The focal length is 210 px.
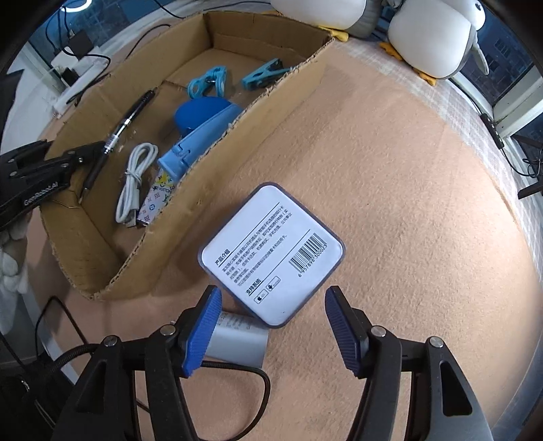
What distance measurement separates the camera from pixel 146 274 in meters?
0.111

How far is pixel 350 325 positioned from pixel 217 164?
10.3cm

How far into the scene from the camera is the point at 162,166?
0.367ft

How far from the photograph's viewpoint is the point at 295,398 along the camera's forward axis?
0.424ft

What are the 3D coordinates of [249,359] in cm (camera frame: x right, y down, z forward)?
(-1.3, 6.9, 10.4)

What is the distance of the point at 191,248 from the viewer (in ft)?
0.483

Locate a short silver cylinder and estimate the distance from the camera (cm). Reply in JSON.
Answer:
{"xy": [237, 343], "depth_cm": 10.4}

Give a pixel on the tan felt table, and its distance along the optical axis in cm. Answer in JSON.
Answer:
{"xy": [407, 203], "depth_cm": 15.2}

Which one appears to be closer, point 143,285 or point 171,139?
point 143,285

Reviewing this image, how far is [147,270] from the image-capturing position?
10.9 cm

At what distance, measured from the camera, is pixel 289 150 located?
0.521 feet

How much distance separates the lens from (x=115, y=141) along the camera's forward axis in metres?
0.149

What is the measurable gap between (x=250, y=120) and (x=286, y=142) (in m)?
0.066

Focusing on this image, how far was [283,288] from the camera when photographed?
0.393 ft

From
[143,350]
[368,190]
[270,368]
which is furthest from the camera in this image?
[368,190]

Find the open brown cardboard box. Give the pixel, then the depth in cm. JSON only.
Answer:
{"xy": [163, 237], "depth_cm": 10.2}

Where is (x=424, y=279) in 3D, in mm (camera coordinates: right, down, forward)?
(131, 37, 143)

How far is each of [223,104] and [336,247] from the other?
0.141m

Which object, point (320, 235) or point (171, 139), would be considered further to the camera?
point (171, 139)

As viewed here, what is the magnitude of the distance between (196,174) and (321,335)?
5.22 inches
